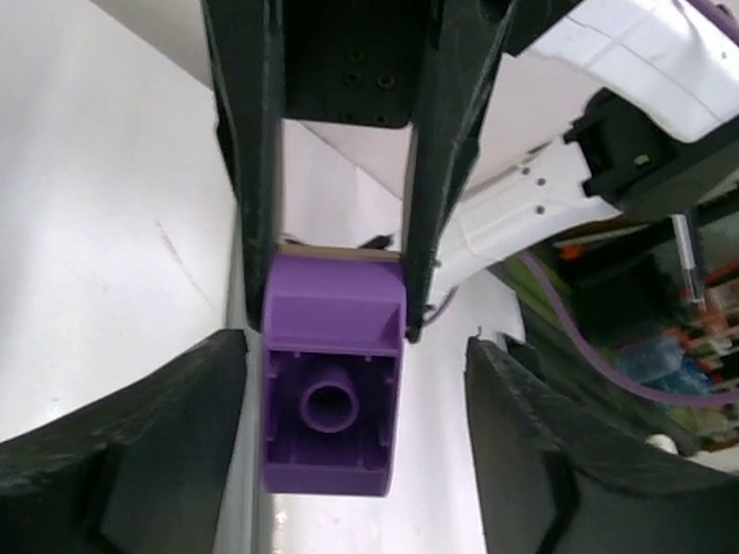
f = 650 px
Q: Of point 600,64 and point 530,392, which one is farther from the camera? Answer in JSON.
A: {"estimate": "point 600,64"}
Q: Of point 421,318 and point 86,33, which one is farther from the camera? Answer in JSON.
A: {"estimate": "point 86,33"}
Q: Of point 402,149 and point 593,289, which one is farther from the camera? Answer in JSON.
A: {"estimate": "point 593,289"}
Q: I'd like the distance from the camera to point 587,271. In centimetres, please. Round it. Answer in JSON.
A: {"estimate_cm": 433}
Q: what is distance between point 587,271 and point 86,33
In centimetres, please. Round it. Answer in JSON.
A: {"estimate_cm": 411}
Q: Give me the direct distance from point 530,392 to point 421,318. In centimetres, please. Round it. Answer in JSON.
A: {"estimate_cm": 5}
